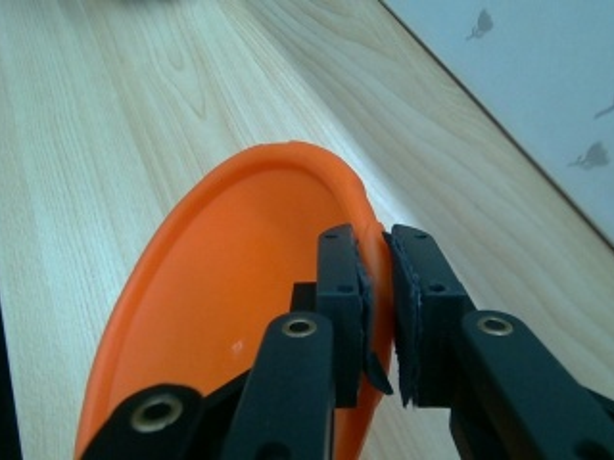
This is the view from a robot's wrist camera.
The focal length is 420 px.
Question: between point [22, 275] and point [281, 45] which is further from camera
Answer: Point [281, 45]

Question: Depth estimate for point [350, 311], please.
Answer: ~7.6 cm

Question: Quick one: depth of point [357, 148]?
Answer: ~24.2 cm

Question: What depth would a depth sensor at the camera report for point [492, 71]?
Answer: ~22.8 cm

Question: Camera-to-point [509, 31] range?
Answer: ~20.5 cm

